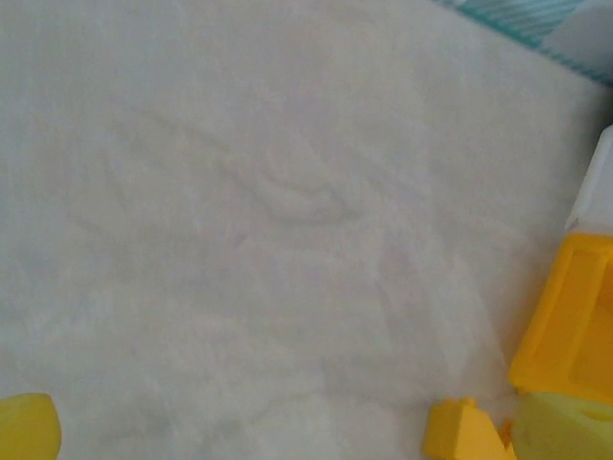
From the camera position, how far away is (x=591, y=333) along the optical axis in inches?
12.92

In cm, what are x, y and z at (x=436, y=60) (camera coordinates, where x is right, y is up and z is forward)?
(10.8, 14.2, 39.0)

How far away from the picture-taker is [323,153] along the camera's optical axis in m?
0.317

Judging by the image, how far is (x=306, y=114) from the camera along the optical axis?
1.067 ft

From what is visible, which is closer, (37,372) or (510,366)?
(37,372)

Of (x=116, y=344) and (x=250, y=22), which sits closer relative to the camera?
(x=116, y=344)

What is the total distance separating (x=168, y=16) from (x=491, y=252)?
0.930 ft

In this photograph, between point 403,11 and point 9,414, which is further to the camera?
point 403,11

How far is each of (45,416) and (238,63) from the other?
0.929ft

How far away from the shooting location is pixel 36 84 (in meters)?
0.267

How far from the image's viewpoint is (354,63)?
0.359m

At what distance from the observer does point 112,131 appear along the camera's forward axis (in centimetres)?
27.2

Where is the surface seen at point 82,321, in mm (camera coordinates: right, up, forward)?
(-116, -47, 228)

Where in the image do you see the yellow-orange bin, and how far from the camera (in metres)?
(603, 325), 0.335 metres

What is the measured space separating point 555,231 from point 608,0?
8.57 inches

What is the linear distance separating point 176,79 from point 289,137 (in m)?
0.084

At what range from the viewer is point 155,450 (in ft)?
0.711

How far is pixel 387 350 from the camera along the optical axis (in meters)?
0.278
